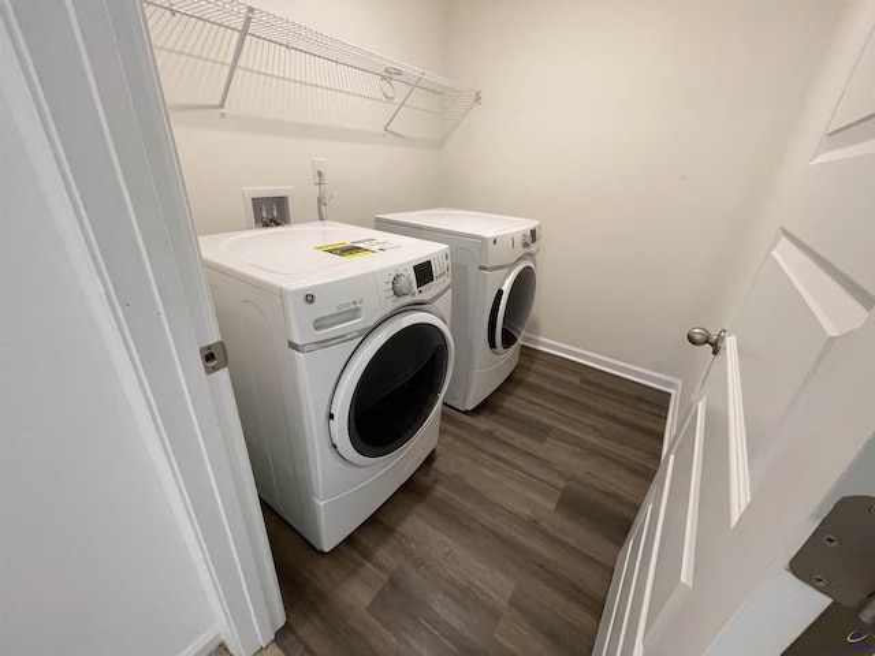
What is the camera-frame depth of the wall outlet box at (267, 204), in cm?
144.1
